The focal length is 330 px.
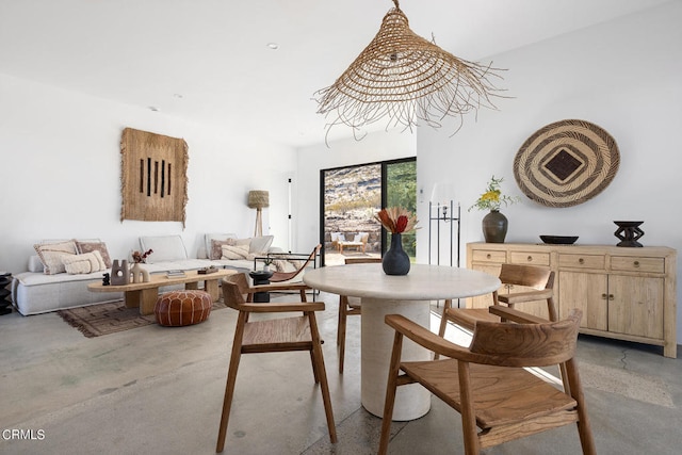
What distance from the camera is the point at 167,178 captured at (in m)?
5.47

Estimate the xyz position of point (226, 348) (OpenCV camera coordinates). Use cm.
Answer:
(-90, 96, 261)

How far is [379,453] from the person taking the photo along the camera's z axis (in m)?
1.28

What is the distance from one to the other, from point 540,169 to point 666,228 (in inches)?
41.9

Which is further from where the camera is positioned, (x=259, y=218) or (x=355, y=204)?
(x=355, y=204)

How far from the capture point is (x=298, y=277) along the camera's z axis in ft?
17.1

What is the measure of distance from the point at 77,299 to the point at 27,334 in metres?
0.94

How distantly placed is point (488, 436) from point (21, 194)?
18.0 feet

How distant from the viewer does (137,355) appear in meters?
2.46

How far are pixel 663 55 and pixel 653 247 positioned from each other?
1631 mm

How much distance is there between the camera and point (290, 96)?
4699 millimetres

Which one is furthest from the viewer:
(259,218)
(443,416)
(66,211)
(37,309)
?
(259,218)

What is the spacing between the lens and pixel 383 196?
626 cm

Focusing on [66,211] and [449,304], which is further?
[66,211]

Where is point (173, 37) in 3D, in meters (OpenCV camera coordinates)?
(-1.63, -1.84, 3.21)

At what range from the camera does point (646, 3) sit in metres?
2.76

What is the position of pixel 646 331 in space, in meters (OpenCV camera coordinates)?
(2.29, 0.78, 2.48)

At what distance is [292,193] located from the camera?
7.60 meters

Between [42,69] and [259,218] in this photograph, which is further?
[259,218]

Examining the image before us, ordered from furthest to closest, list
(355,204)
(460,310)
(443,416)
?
(355,204), (460,310), (443,416)

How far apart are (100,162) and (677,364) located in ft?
21.6

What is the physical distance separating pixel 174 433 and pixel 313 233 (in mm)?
5784

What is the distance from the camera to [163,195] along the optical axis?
5426mm
